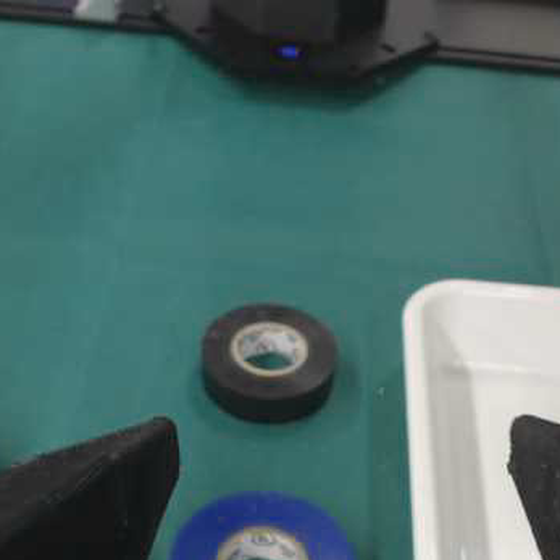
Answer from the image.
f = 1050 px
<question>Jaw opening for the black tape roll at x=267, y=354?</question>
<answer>6 centimetres</answer>
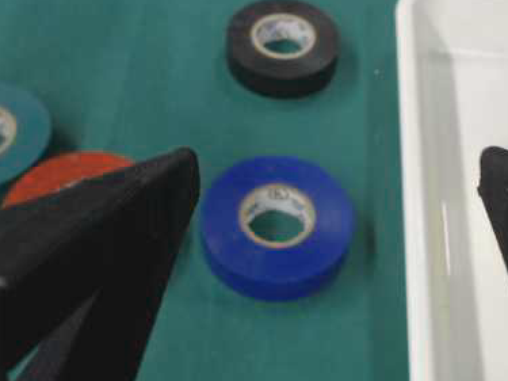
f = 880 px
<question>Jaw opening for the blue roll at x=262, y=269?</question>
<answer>7 centimetres</answer>
